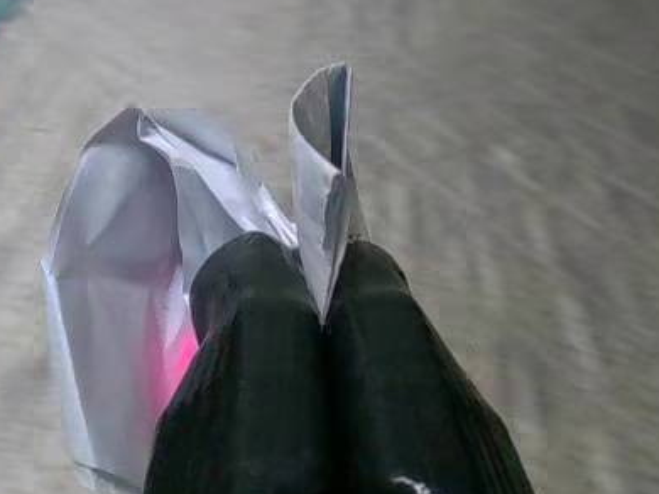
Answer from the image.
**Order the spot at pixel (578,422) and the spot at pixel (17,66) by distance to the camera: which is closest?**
spot at pixel (578,422)

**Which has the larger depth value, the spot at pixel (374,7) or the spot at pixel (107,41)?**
spot at pixel (374,7)

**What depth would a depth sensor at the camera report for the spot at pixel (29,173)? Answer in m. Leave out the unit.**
0.613

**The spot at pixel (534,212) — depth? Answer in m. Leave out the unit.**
0.684

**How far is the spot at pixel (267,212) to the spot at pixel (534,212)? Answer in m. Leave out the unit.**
0.609

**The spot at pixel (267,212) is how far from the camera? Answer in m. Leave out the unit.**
0.110

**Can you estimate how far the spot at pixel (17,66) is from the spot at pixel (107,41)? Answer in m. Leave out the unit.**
0.117

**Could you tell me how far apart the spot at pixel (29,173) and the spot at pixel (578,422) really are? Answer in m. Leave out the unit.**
0.500

